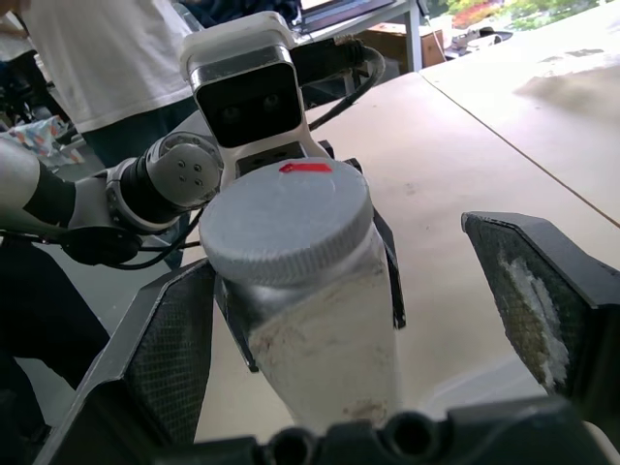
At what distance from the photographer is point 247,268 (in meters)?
0.09

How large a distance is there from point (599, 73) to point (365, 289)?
59.0 centimetres

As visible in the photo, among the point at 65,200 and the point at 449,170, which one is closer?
the point at 65,200

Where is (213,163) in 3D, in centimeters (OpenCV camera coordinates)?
(-6.2, -4.7, 25.9)

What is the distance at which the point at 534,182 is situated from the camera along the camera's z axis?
0.36 m

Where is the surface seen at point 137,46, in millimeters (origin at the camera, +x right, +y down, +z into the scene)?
(-419, -460, 940)

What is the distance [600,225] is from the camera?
300 mm

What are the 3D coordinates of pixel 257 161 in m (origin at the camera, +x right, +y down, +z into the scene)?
(-0.022, -0.032, 0.174)

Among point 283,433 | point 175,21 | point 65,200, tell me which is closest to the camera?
point 283,433

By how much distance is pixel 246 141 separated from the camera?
17.2cm

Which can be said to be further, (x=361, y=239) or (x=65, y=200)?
(x=65, y=200)

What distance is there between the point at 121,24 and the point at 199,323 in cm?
107.0

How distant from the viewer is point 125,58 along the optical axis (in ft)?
3.07

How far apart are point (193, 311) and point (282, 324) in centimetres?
2.1

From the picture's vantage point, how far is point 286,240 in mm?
84

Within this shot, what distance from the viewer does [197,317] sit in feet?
0.28

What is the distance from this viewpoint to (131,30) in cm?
92.7

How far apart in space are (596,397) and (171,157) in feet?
0.84

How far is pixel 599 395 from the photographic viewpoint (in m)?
0.06

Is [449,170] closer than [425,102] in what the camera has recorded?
Yes

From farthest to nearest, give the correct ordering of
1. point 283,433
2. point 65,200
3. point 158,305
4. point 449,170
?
1. point 449,170
2. point 65,200
3. point 158,305
4. point 283,433

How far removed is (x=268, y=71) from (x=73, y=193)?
223mm

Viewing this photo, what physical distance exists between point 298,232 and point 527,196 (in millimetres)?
333
